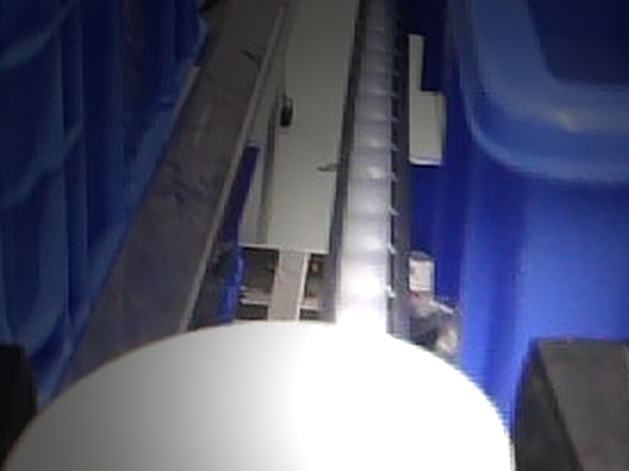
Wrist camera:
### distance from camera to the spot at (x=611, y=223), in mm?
275 mm

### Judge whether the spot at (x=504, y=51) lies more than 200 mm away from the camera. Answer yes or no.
yes

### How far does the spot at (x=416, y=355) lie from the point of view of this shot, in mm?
105 mm

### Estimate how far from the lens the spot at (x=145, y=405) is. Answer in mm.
101 mm

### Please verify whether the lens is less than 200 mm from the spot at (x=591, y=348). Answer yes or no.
yes

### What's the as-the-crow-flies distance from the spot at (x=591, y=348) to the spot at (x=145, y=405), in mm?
41 mm

